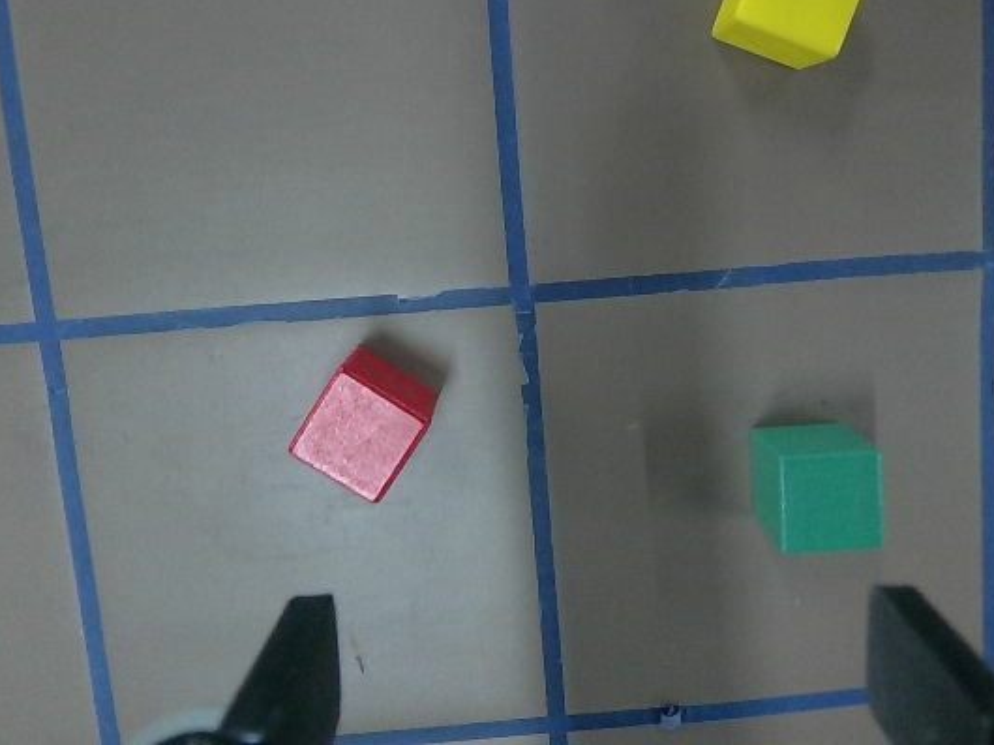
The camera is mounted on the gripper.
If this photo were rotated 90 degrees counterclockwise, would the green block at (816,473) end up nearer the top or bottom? top
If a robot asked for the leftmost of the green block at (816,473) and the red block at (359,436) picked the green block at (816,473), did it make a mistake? yes
